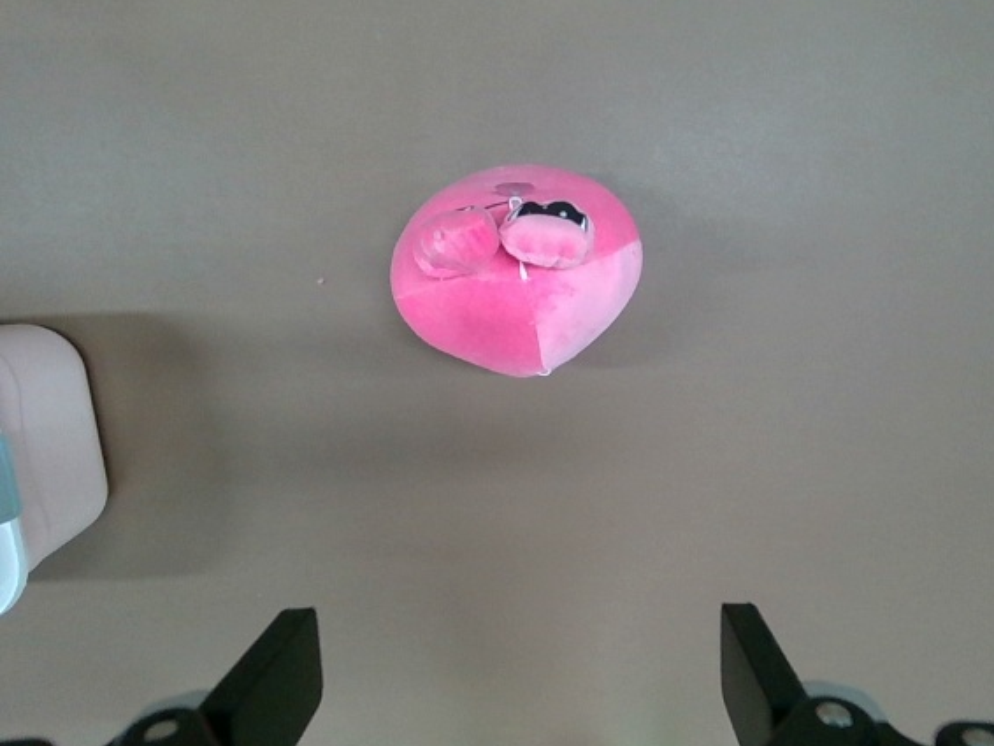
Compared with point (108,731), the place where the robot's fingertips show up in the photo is higher.
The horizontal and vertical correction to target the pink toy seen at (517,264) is 1.7 centimetres left and 9.4 centimetres up.
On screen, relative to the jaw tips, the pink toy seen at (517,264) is higher.
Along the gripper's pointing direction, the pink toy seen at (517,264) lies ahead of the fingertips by 27.6 centimetres.
